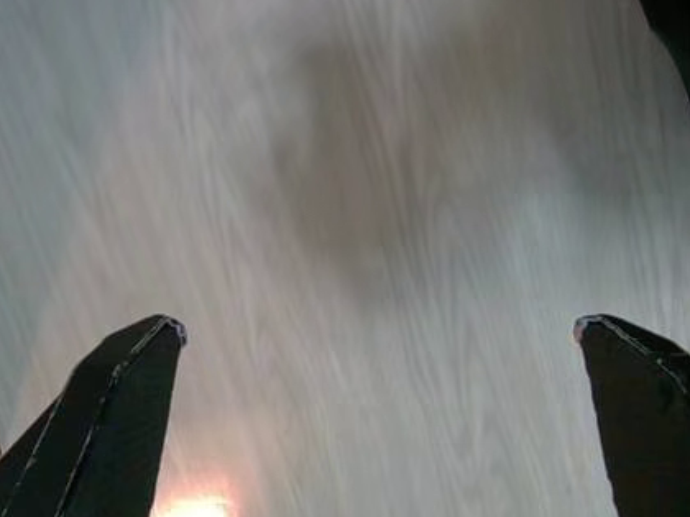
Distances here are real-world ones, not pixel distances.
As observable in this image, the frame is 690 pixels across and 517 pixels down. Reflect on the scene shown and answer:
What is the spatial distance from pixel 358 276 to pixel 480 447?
180mm

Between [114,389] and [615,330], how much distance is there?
0.239 ft

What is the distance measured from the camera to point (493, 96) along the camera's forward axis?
494 mm

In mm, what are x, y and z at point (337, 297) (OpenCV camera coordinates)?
(-6, 33, 551)

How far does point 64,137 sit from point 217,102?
138 millimetres

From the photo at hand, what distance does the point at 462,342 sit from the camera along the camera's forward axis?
0.54 meters

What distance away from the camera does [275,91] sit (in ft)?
1.71

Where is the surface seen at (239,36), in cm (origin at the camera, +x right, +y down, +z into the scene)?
(-8.2, -17.0, 51.6)

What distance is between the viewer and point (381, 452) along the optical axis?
0.58m

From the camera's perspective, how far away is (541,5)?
0.47 m

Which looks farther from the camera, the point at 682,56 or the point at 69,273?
the point at 69,273

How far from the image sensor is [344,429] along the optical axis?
58.2 centimetres

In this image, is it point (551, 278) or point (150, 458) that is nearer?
point (150, 458)

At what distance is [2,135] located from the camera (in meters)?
0.56

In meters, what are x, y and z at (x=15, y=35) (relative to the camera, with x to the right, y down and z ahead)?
(-0.270, -0.183, 0.544)

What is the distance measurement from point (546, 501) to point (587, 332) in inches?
20.14

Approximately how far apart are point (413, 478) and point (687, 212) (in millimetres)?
310

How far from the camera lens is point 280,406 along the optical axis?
58.6 cm

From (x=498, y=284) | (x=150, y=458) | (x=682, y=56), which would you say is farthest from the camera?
(x=498, y=284)

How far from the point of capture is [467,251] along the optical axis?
0.53m

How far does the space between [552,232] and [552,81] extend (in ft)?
0.36

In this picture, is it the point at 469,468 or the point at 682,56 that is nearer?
the point at 682,56

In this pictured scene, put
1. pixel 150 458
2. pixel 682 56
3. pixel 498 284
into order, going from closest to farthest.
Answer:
pixel 150 458 → pixel 682 56 → pixel 498 284
